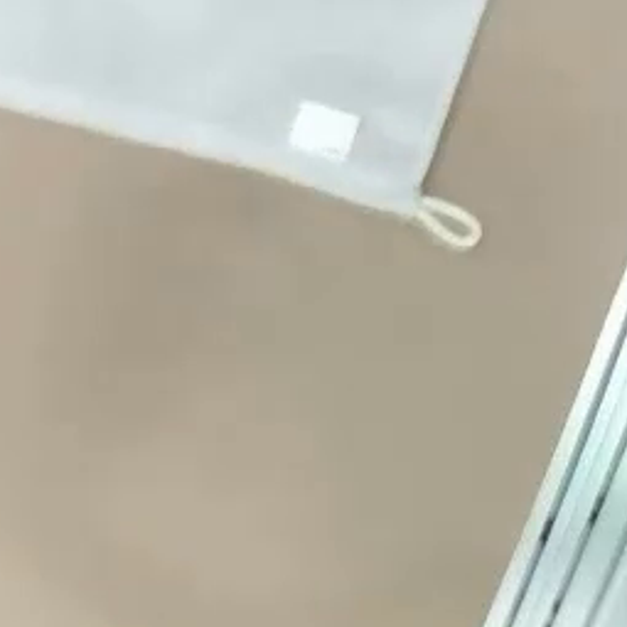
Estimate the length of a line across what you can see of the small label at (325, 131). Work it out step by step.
Actual size ≈ 3.2 cm
Edges: (293, 121), (352, 141)
Size in the image = √((352 - 293)² + (141 - 121)²) = 62 px
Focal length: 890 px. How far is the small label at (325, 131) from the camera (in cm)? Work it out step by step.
Distance = focal length · actual size / size in the image = 890 · 3.2 / 62 = 45.9 cm
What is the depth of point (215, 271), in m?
0.468
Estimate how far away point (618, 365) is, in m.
0.616
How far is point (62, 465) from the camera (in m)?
0.503
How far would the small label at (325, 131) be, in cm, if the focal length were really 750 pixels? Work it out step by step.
Distance = focal length · actual size / size in the image = 750 · 3.2 / 62 = 38.7 cm
